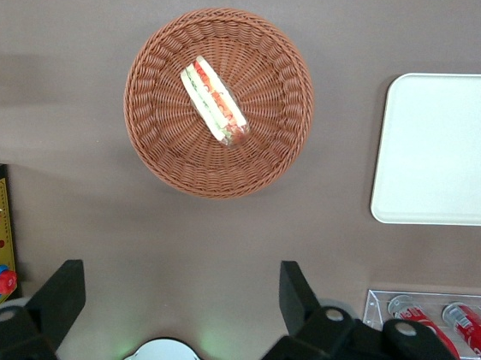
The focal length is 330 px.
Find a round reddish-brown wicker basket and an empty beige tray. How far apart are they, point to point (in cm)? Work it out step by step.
Round reddish-brown wicker basket: pixel (160, 142), depth ≈ 56.7 cm
Empty beige tray: pixel (435, 150), depth ≈ 57.2 cm
Difference across the image ≈ 47.5 cm
Depth difference = 57.2 - 56.7 = 0.5 cm
Straight-line distance = sqrt(difference across the image^2 + depth difference^2) = sqrt(47.5^2 + 0.5^2) = 47.5 cm
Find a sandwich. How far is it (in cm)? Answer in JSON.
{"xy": [214, 102], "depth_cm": 46.8}
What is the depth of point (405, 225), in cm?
61.0
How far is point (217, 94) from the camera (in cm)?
47.2
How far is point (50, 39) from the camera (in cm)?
54.7
